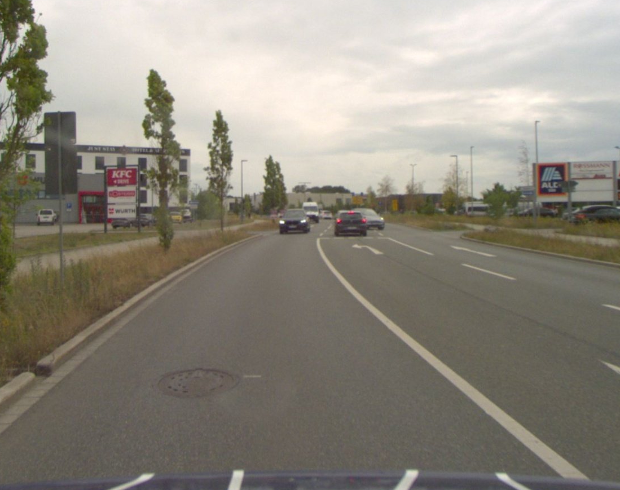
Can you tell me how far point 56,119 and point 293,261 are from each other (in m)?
8.89

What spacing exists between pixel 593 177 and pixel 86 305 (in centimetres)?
3879

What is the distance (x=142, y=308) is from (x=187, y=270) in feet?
16.1

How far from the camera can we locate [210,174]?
28.1 m

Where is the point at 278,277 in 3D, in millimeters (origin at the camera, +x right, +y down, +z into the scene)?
(-845, 776, 12420)

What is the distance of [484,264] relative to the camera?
1551 centimetres

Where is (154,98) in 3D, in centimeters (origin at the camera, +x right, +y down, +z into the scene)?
(-548, -508, 1699)

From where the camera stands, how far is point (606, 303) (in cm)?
937

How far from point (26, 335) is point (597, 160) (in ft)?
133

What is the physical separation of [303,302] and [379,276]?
3.45 metres

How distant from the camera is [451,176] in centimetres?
6436

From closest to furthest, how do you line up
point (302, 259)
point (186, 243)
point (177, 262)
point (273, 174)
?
point (177, 262), point (302, 259), point (186, 243), point (273, 174)

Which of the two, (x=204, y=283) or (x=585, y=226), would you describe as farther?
(x=585, y=226)

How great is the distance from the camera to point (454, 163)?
212 feet

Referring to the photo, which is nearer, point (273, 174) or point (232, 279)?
point (232, 279)

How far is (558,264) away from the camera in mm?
15770

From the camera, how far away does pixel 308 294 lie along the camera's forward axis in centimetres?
1010

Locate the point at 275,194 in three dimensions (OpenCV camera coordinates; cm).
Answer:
(-370, -482, 4887)

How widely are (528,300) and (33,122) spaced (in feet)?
27.5

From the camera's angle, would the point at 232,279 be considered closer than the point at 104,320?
No

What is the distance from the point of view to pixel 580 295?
1030 centimetres

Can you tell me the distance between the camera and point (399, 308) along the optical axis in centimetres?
872

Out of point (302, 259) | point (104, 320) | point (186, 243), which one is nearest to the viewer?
point (104, 320)
